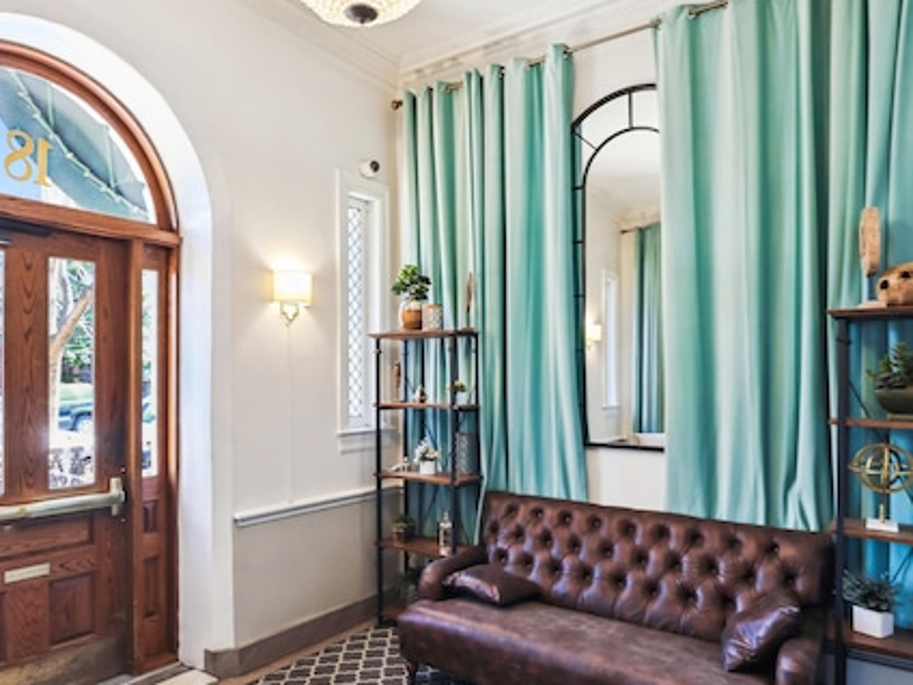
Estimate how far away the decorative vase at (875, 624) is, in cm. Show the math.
Endpoints: (851, 618), (894, 627)
Actual span ≈ 16.8 cm
Span in the image = √((894 - 851)² + (627 - 618)²) = 44 px
Focal length ≈ 670 px
Depth = focal length × actual span / span in the image = 670 × 16.8 / 44 = 255.8 cm
